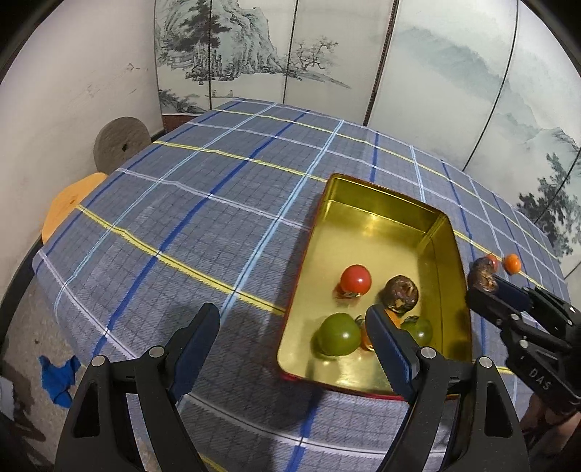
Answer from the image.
Verify: point 407,168 has smaller depth from the camera than point 334,118. Answer yes or no.
Yes

What's the camera depth reading for point 463,345? I need it in centimetres.
15.0

Can you tell how far point 305,343 is from the camera? I need it in centimetres.
18.3

Quick one: depth of point 260,117? I need it in centimetres.
48.8

Estimate how far from the lens point 182,97 is. I need it in centimetres.
114.3

distance camera point 130,133
I need it in centimetres.
107.3

